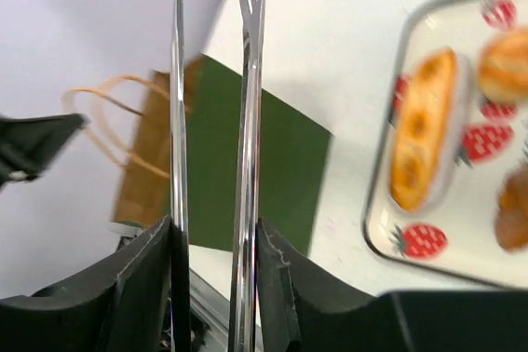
**For this image, determine the depth of the bun at x=433, y=113.**
Maybe 425 millimetres.

**Along whichever side is longest, how long is the bun at x=433, y=113?**
My estimate is 205 millimetres.

**At what distance from the camera does the strawberry-printed white tray at x=450, y=238 appear?**
It's 421 millimetres away.

